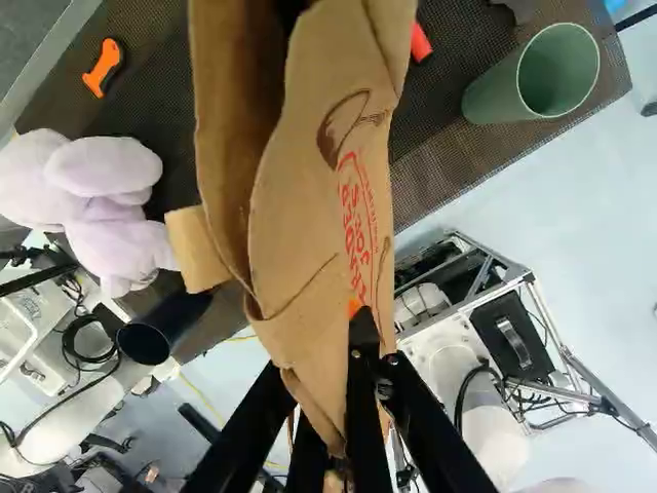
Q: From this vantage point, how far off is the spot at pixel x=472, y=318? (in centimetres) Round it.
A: 67 cm.
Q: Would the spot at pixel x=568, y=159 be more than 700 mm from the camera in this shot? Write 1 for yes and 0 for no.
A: 1
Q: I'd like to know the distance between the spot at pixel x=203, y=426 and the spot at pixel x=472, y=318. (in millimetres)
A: 1857 mm.
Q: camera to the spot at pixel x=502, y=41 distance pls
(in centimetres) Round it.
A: 38 cm.
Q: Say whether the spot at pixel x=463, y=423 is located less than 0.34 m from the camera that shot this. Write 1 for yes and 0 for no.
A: 0
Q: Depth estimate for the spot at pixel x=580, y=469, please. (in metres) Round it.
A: 1.51 m.
